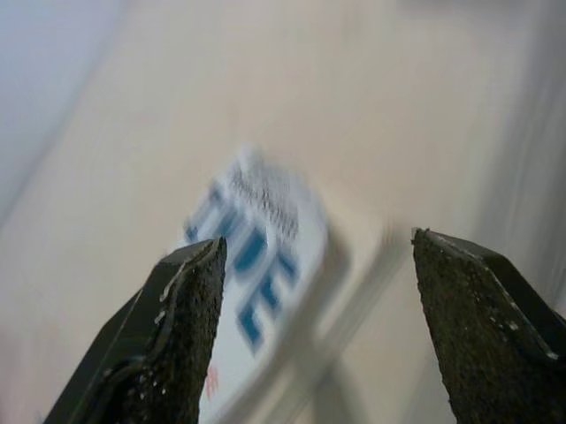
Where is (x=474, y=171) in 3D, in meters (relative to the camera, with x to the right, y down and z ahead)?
(0.075, -0.016, 0.143)

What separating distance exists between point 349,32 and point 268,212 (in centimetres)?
12.2

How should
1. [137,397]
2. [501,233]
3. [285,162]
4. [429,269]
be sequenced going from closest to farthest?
1. [137,397]
2. [429,269]
3. [501,233]
4. [285,162]

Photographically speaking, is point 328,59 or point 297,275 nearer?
point 297,275

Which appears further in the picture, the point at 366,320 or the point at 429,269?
the point at 366,320

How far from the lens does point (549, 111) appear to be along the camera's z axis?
14.2cm

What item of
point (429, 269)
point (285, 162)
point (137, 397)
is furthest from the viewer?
point (285, 162)

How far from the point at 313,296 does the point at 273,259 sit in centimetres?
2.8

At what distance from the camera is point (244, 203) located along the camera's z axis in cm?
20.7

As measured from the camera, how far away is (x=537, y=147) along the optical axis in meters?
0.14

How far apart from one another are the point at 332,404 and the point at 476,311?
0.286 feet

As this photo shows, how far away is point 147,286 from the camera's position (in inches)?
2.79

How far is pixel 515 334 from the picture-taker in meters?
0.06

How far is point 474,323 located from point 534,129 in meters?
0.11

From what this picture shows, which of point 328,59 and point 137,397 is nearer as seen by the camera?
point 137,397

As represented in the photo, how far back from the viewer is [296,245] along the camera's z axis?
0.552 feet

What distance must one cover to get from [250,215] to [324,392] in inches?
3.75

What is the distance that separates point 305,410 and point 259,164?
0.13 metres

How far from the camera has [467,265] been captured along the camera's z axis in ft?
0.24

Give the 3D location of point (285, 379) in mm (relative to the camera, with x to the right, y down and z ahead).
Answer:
(0, 70, 151)

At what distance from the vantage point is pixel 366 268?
145 mm

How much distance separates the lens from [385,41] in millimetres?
196

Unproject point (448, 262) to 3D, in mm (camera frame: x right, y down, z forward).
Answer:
(37, 11, 81)
